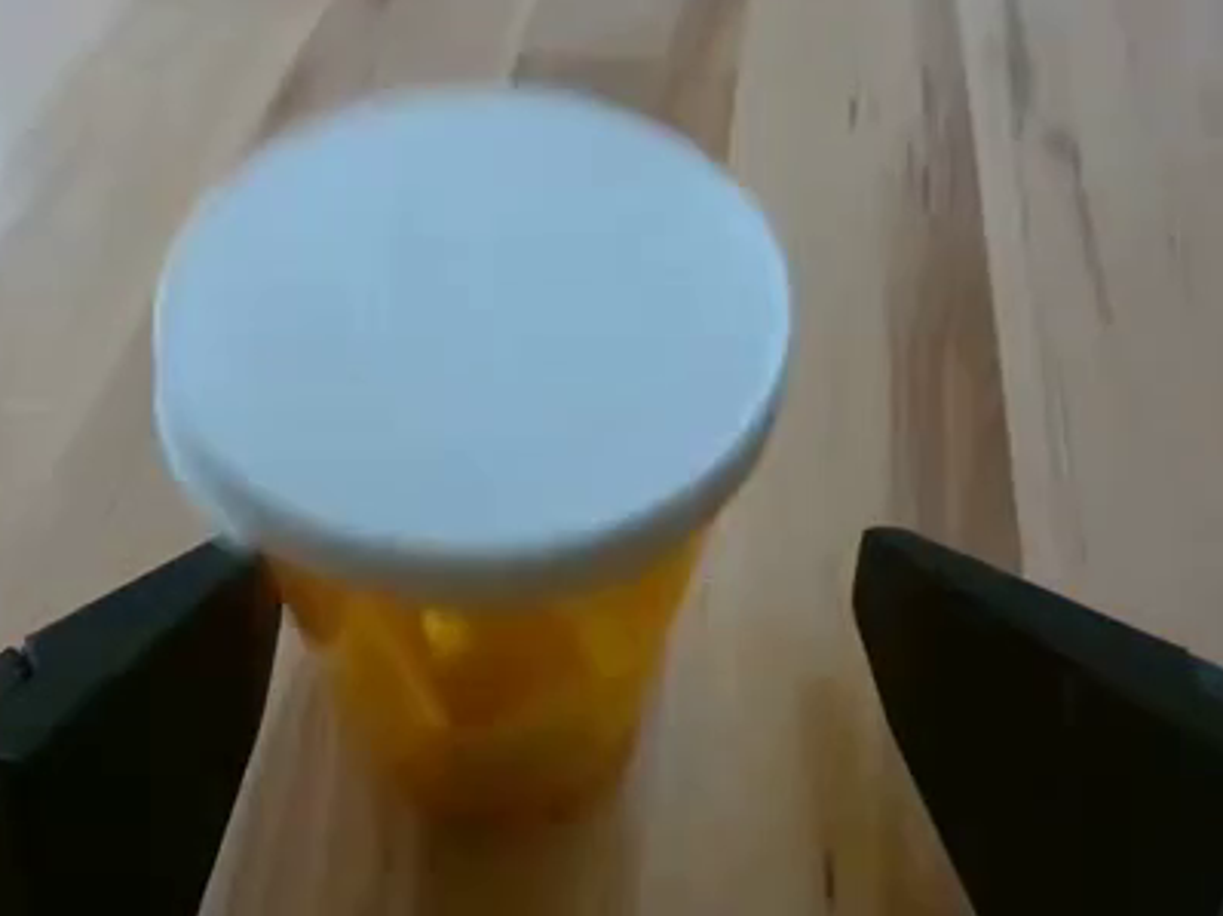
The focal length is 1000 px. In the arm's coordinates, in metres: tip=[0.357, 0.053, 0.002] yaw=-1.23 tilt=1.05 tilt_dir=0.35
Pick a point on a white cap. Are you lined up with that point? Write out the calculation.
White cap: pixel (470, 332)
Going straight down, the gripper lands at: (592, 576)
Error right in the image ~ -0.011 m
Error up in the image ~ -0.010 m (measured in the arm's xy plane; from this camera angle, the point appears above the landing spot)
Image right, in the arm's axes = (cos(yaw), sin(yaw)) = (cos(-1.23), sin(-1.23)) = (0.334, -0.942)
Image up, in the arm's axes = (-sin(yaw), cos(yaw)) = (0.942, 0.334)
Move = error right * image right + error up * image up = -0.011 * (0.334, -0.942) + (-0.010) * (0.942, 0.334) = (-0.013, 0.007) m
Target = tip + move = (0.357, 0.053) + (-0.013, 0.007) = (0.344, 0.060) m
Distance to move = sqrt((-0.013)**2 + 0.007**2) = 0.015 m
Lined up (within 0.02 m)? 0.015 < 0.02, so yes
